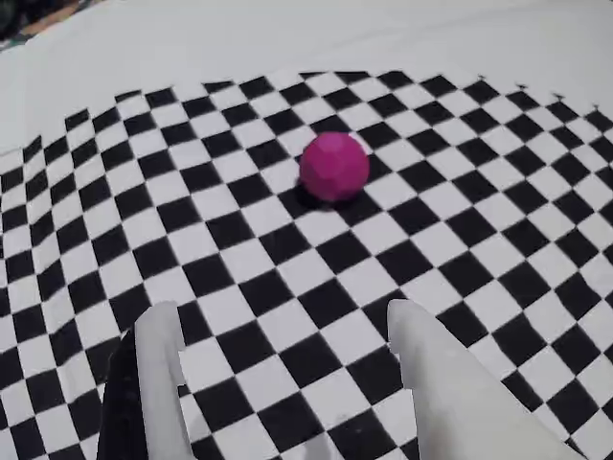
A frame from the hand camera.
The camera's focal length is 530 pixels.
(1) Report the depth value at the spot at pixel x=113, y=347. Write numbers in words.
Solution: Twenty-one centimetres
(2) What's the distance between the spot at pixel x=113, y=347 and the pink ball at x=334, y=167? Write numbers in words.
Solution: Thirteen centimetres
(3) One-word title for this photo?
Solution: Checkerboard
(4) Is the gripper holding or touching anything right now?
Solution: No, the gripper is open and nothing is between its fingers.
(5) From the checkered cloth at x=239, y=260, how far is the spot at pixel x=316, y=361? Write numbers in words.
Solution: Six centimetres
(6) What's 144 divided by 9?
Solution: It's 16
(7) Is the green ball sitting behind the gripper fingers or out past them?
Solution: Out past them, but it's magenta, not green.
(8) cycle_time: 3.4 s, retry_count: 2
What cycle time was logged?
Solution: The logged cycle time was 3.4 s.
